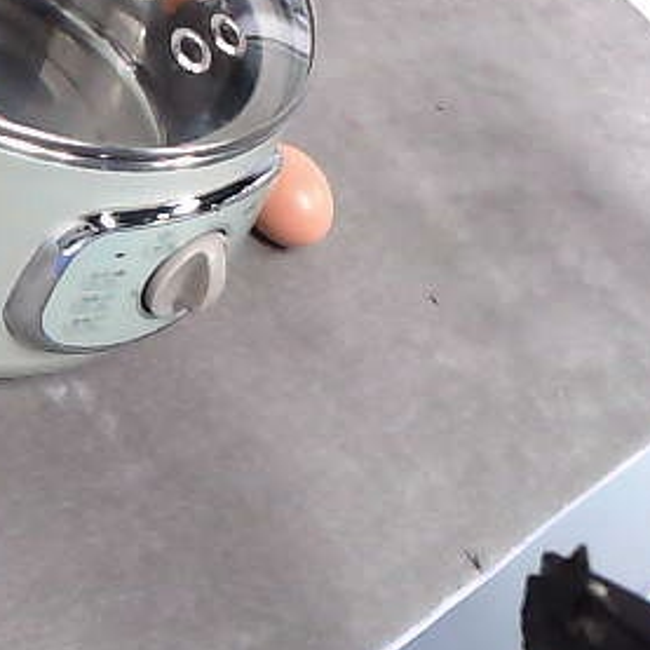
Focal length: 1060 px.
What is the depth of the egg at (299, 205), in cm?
57.3
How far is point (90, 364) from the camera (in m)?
0.458
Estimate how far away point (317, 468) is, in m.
0.476
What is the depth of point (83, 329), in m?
0.383
